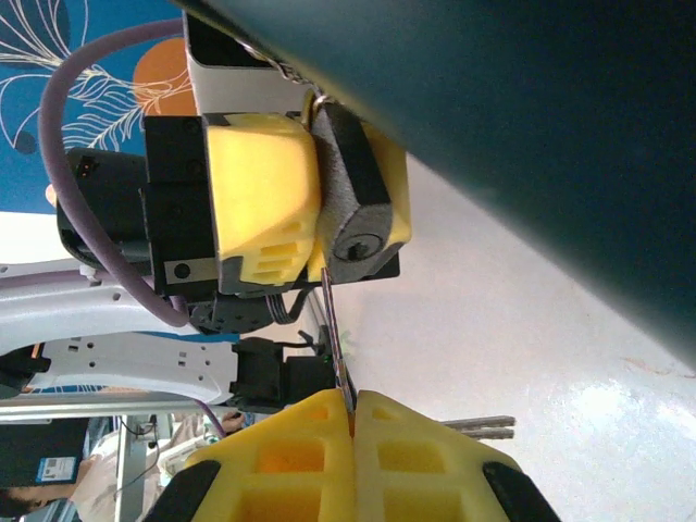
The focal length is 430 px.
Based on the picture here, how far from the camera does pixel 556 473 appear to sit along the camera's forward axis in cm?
18.3

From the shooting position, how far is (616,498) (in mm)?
154

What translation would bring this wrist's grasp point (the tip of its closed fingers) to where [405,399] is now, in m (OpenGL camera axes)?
(0.048, -0.082, -0.258)

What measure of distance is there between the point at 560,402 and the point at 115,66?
764 mm

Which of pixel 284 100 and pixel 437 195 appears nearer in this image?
pixel 284 100

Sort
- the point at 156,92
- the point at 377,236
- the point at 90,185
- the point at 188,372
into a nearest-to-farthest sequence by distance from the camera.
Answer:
the point at 377,236, the point at 90,185, the point at 188,372, the point at 156,92

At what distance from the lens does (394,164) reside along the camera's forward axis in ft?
0.343

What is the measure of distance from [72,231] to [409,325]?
0.242 metres

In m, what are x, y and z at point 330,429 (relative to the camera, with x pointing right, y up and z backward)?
(-0.003, -0.030, -0.074)

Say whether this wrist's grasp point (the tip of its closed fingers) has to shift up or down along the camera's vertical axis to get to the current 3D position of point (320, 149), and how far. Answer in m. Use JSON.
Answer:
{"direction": "up", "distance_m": 0.059}

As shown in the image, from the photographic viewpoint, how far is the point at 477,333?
0.248 meters

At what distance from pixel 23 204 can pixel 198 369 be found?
1.626 feet

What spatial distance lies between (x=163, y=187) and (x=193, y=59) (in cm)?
4.7

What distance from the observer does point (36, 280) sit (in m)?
0.307

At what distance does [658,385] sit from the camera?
5.52 inches

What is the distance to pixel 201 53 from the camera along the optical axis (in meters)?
0.151

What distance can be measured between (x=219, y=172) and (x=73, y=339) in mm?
378

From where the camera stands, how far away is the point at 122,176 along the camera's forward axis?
0.216 m

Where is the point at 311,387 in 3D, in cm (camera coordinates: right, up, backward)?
(-4.2, -16.5, -54.9)

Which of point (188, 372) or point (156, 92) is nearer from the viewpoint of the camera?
point (188, 372)

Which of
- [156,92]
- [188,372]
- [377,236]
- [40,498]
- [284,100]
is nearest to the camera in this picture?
[377,236]

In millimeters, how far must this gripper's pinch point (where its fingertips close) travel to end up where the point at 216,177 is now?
65

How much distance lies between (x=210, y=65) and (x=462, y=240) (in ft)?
0.589

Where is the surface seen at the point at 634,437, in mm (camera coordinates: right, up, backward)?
(102, -63, -148)

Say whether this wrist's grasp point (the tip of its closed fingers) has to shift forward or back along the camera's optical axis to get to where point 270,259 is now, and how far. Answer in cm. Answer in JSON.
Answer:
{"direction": "forward", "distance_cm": 2.3}

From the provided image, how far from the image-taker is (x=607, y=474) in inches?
6.21

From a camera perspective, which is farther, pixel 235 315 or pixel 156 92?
pixel 156 92
